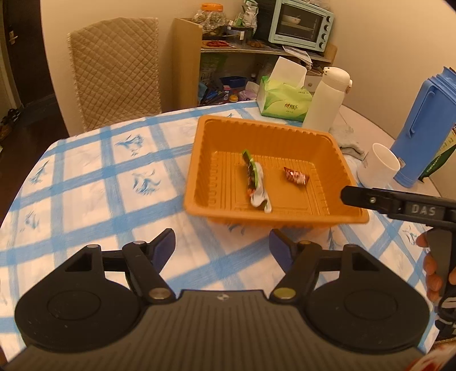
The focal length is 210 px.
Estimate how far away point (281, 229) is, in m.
0.32
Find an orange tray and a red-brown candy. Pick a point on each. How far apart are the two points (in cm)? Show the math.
Orange tray: pixel (273, 130), depth ≈ 39.0 cm
Red-brown candy: pixel (296, 177), depth ≈ 37.2 cm
Gap in the image plane ≈ 9.8 cm
Depth gap = 39.0 - 37.2 = 1.8 cm
Total distance = √(gap in the image plane² + depth gap²) = √(9.8² + 1.8²) = 10.0 cm
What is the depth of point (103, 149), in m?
0.38
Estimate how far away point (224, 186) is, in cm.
35.9
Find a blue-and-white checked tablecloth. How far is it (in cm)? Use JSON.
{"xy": [113, 182], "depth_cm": 33.5}
